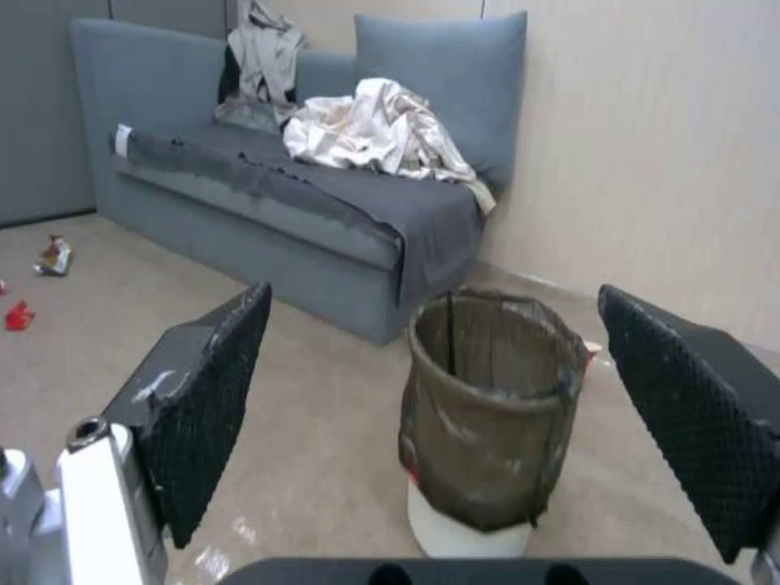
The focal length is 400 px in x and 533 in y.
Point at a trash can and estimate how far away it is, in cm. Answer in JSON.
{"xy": [500, 364], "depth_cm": 66.5}
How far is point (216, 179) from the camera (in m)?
1.18
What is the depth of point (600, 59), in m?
1.30
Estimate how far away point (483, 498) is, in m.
0.48
